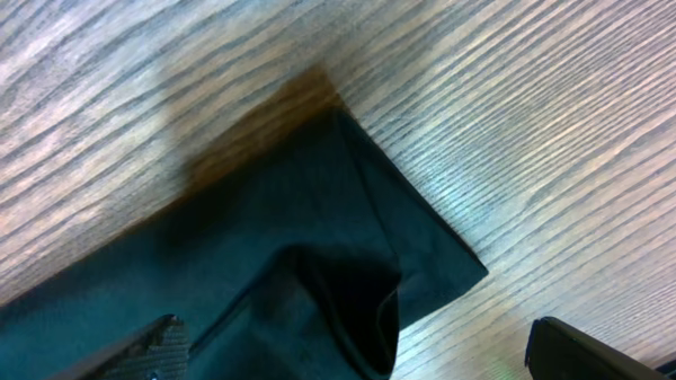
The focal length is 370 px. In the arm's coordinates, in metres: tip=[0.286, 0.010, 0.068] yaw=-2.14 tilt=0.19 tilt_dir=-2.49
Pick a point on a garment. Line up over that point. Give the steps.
Garment: at (307, 257)
Going straight down, the gripper lands at: (329, 207)
Error right in the picture ≈ -0.011 m
Error up in the picture ≈ -0.026 m
Picture right, in the arm's axes = (cos(yaw), sin(yaw)) = (cos(-2.14), sin(-2.14)) = (-0.539, -0.842)
Picture up, in the arm's axes = (-sin(yaw), cos(yaw)) = (0.842, -0.539)
Move = error right × picture right + error up × picture up = -0.011 × (-0.539, -0.842) + (-0.026) × (0.842, -0.539) = (-0.016, 0.023) m
Target = tip + move = (0.286, 0.010) + (-0.016, 0.023) = (0.270, 0.033) m
Length of the move = √((-0.016)² + 0.023²) = 0.028 m
Lined up before the move (within 0.02 m)? 0.028 ≥ 0.02, so no
